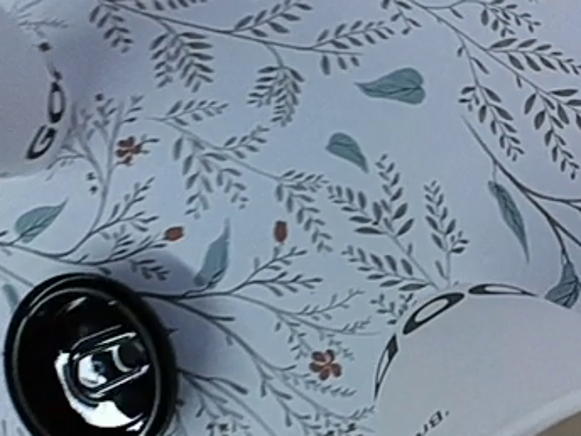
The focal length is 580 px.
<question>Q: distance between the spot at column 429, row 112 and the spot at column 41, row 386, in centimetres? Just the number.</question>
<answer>22.5</answer>
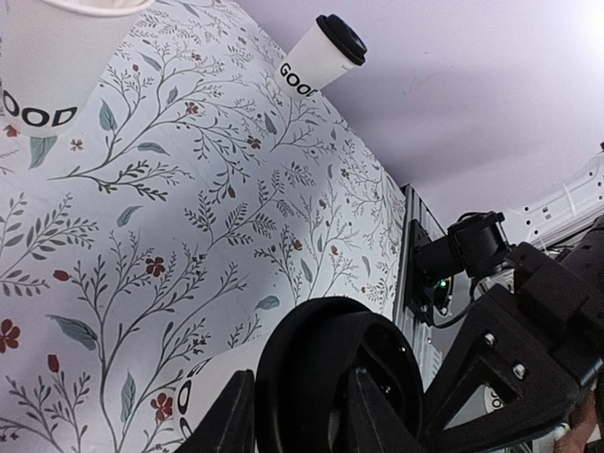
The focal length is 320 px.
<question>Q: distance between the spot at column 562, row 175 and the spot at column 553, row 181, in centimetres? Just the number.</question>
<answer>2.7</answer>
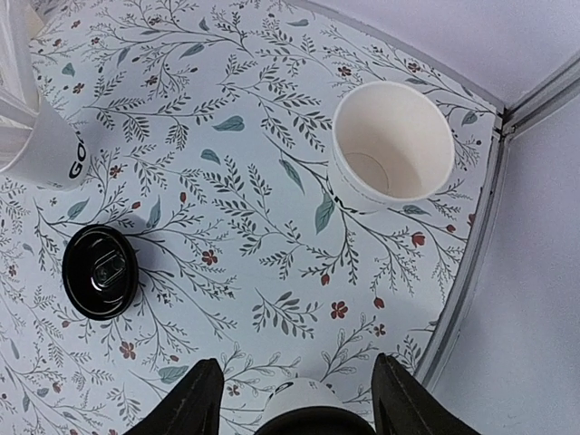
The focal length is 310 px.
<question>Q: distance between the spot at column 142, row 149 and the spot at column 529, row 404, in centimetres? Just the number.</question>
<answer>42.7</answer>
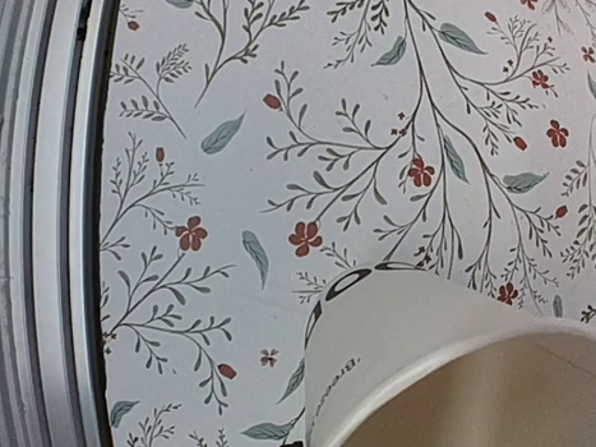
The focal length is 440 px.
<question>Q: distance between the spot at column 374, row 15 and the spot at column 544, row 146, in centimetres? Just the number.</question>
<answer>12.9</answer>
